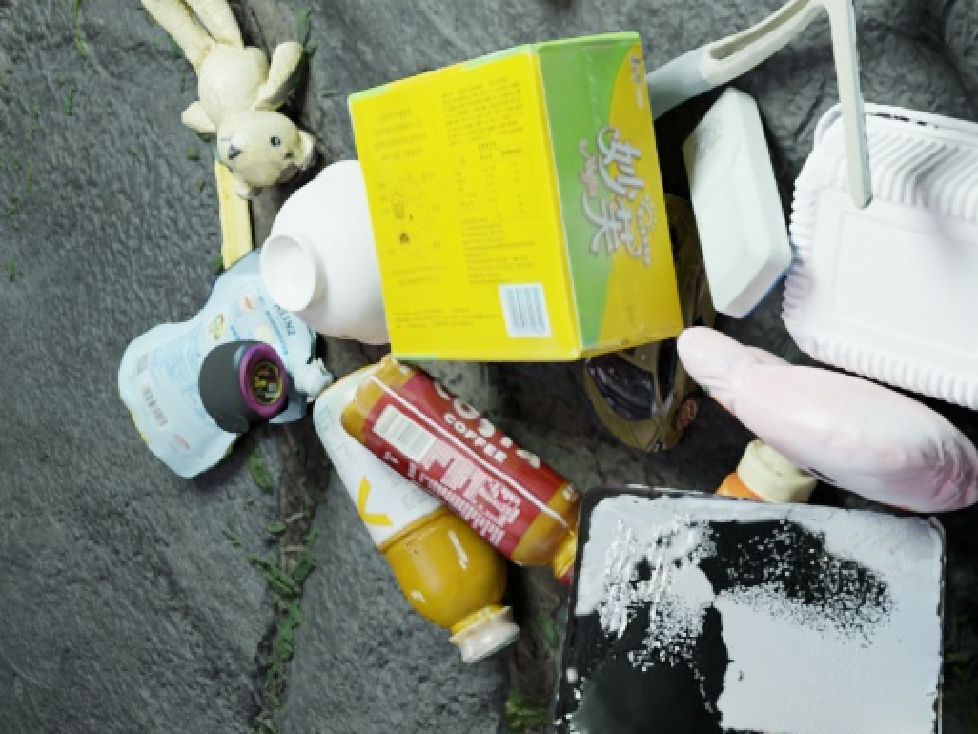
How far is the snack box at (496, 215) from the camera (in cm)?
93.7
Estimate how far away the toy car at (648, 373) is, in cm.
94.9
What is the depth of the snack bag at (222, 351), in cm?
119.3
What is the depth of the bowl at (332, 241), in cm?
108.4
